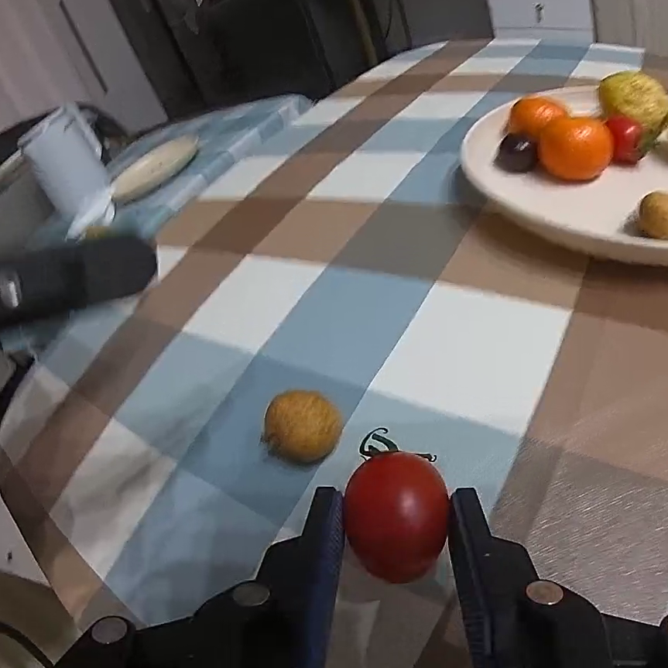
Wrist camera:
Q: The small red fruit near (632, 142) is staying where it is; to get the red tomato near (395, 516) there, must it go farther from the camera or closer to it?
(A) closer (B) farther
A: B
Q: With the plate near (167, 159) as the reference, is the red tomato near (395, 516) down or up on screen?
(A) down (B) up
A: A
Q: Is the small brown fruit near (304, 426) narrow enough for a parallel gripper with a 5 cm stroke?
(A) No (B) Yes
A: B
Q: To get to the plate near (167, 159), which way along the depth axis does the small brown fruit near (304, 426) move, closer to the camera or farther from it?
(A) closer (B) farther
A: B
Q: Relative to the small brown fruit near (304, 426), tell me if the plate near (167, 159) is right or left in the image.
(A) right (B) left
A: B
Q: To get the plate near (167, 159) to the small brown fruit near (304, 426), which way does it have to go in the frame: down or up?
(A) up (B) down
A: B
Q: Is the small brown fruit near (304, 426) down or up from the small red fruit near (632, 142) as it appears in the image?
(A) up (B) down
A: B
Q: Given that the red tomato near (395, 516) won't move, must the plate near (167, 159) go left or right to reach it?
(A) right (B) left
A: A
